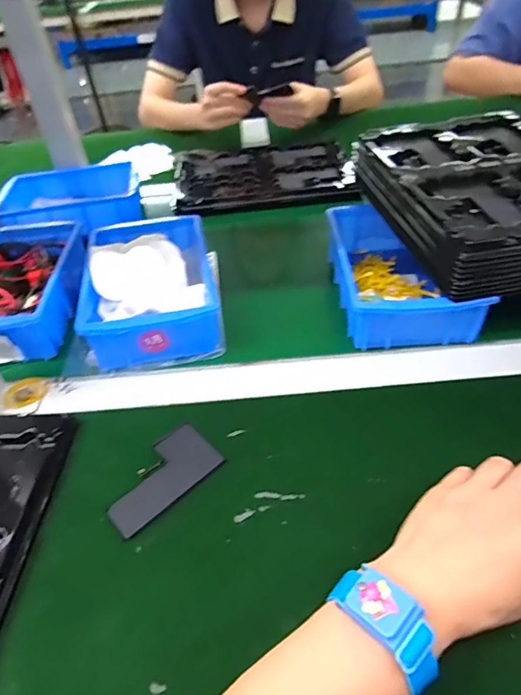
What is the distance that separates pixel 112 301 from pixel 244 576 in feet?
0.932

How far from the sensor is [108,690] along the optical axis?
0.919 feet

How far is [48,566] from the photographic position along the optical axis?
327 millimetres

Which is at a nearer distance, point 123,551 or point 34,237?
point 123,551

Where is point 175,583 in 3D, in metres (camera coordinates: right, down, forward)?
(-0.059, 0.163, 0.324)

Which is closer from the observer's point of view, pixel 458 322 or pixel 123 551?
pixel 123 551

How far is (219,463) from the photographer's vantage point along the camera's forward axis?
0.386 m

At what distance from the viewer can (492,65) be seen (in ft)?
3.273

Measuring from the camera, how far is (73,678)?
28.2 centimetres

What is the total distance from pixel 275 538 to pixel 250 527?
20 millimetres

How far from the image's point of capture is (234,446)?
1.301 ft

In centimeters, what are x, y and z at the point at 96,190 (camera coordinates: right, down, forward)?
(-26.5, -25.4, 73.5)

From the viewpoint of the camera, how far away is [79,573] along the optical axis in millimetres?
324

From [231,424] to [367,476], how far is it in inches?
4.85

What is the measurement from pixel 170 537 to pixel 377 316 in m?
0.258

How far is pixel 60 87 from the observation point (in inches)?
25.90

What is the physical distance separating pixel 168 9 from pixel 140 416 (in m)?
0.950

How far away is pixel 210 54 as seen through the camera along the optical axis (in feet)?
3.252

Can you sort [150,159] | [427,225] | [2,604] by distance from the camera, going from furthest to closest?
[150,159], [427,225], [2,604]

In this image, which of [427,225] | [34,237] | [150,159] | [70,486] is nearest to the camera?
[70,486]

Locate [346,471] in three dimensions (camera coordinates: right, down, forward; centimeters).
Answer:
(6.8, 9.7, 37.0)

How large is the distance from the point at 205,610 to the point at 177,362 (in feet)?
0.765

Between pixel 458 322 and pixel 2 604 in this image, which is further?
pixel 458 322
